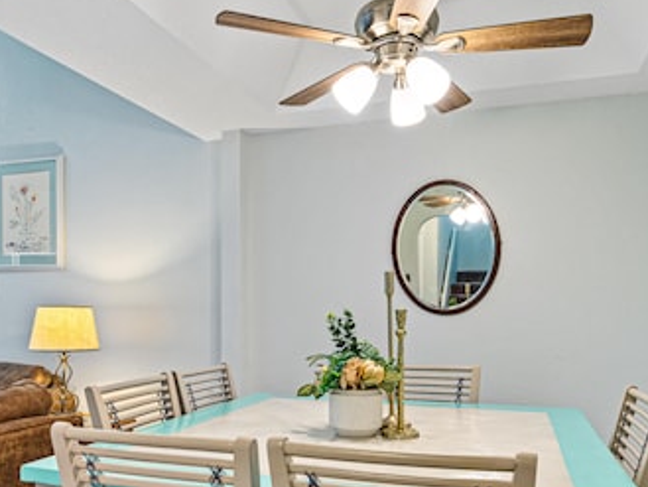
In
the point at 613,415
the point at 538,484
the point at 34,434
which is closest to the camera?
the point at 538,484

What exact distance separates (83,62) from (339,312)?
6.04 feet

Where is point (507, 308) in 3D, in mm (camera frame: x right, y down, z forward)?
(957, 347, 3250)

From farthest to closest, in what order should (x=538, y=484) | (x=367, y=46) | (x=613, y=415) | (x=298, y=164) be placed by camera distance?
1. (x=298, y=164)
2. (x=613, y=415)
3. (x=367, y=46)
4. (x=538, y=484)

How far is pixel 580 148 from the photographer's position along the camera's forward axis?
3.20 metres

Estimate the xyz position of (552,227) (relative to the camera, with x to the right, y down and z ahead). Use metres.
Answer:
(1.16, -0.07, 3.21)

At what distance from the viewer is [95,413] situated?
191cm

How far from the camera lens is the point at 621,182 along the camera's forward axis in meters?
3.12

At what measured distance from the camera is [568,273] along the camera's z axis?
316 cm

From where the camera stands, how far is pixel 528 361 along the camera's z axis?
3188 mm

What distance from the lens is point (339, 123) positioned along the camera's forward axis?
11.8 ft

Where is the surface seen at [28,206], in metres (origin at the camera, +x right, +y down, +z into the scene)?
(-2.10, -0.26, 4.38)

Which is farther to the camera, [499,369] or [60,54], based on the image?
[499,369]

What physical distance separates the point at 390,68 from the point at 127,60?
128cm

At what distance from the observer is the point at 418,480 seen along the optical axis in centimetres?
101

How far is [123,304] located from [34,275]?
30.8 inches

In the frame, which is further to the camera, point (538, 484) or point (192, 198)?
point (192, 198)

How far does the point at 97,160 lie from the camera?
4227 mm

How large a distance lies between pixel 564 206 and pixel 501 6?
1.01 metres

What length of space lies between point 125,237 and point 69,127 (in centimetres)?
89

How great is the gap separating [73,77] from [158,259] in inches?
56.1

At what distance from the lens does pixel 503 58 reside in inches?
119

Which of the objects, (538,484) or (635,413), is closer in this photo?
(538,484)
